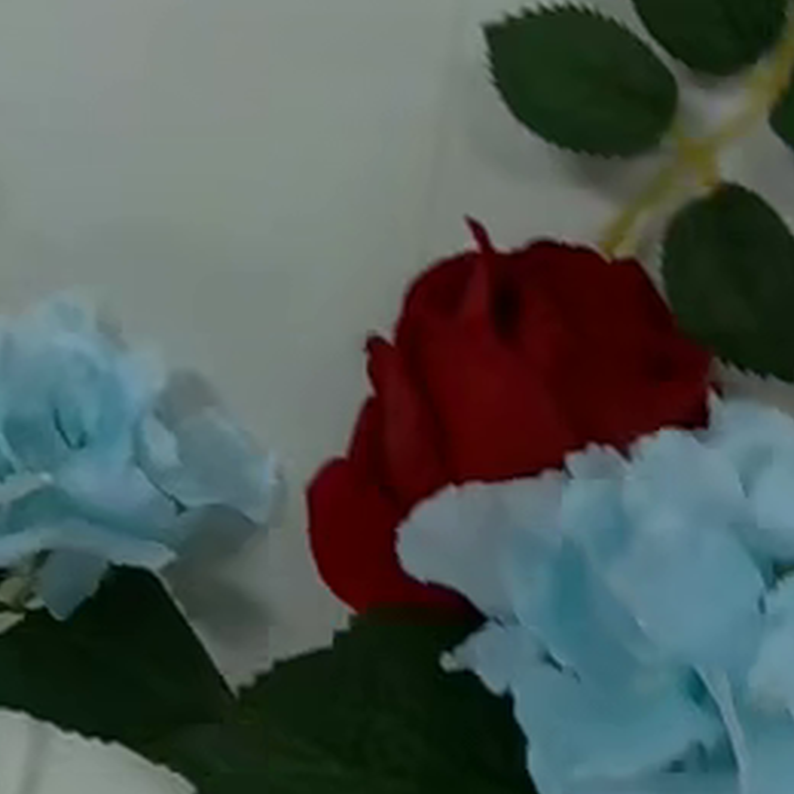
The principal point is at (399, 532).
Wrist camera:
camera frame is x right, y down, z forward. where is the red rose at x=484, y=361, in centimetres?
[1.6, -3.2, 22.6]
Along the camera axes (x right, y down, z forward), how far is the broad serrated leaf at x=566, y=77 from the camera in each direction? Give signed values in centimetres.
[3.5, -9.7, 25.4]
